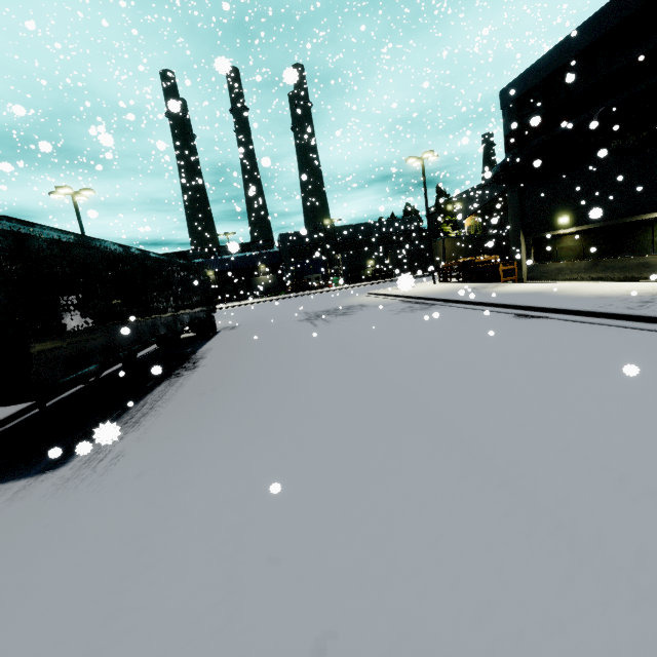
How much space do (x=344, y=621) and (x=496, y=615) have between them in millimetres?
1022

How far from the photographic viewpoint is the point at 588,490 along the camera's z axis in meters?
3.14

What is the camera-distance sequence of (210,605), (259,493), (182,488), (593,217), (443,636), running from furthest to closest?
1. (182,488)
2. (259,493)
3. (593,217)
4. (210,605)
5. (443,636)

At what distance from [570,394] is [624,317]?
5.28 metres

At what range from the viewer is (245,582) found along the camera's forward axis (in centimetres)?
273

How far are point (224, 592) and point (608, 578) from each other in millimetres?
2862

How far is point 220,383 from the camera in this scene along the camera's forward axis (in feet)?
28.7

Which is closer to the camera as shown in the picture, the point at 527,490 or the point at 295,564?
the point at 295,564

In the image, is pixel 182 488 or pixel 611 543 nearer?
pixel 611 543

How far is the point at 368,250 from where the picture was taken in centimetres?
5044

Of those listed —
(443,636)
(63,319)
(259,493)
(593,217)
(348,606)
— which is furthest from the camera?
(63,319)

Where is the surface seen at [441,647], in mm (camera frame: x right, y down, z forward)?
(712, 1999, 2061)

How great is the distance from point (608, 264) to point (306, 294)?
3399 centimetres

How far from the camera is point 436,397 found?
226 inches

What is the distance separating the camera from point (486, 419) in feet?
15.6

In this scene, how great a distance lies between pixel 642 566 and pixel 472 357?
5.48 meters

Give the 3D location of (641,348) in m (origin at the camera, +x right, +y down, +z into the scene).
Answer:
(6.29, 0.40, 6.61)

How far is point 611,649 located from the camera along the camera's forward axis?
1.92 m

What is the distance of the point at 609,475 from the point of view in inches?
129

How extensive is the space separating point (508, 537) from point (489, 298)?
13.7 metres

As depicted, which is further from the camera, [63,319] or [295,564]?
[63,319]

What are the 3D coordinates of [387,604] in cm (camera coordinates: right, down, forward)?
(43, 200, 238)

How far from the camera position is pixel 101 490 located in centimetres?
446
